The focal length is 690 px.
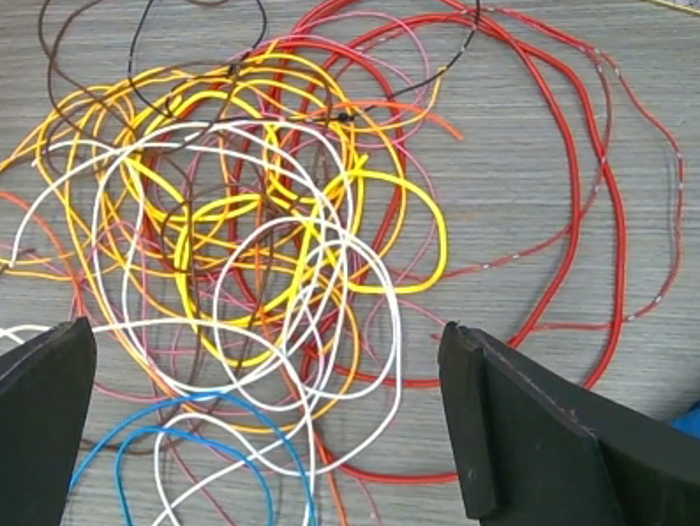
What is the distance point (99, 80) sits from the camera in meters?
0.383

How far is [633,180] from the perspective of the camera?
0.342 meters

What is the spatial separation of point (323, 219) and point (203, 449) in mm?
124

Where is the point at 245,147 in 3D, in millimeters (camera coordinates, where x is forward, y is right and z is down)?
(357, -55, -60)

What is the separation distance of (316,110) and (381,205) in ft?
0.209

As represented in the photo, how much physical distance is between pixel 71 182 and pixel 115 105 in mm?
50

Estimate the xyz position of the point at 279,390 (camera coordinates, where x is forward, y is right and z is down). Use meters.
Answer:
(0.329, -0.034, 0.061)

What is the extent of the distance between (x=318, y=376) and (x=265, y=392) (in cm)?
2.7

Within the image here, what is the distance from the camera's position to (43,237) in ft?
1.183

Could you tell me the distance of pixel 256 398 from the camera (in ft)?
1.079

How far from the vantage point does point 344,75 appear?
0.369 metres

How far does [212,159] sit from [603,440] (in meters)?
0.302

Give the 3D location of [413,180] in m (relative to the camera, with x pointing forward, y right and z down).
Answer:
(0.352, 0.031, -0.041)

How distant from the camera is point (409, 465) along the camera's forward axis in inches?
12.50

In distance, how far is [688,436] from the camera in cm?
9.2

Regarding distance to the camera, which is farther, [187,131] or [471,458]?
[187,131]

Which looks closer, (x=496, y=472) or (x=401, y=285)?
(x=496, y=472)

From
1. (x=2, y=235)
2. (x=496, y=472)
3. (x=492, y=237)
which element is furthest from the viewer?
(x=2, y=235)

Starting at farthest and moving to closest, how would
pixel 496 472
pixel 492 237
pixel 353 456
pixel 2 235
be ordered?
pixel 2 235, pixel 492 237, pixel 353 456, pixel 496 472

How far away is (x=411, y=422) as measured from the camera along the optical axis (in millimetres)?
322

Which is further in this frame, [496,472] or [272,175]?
[272,175]

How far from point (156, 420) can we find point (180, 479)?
3.1cm

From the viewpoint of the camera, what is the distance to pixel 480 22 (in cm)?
36.7
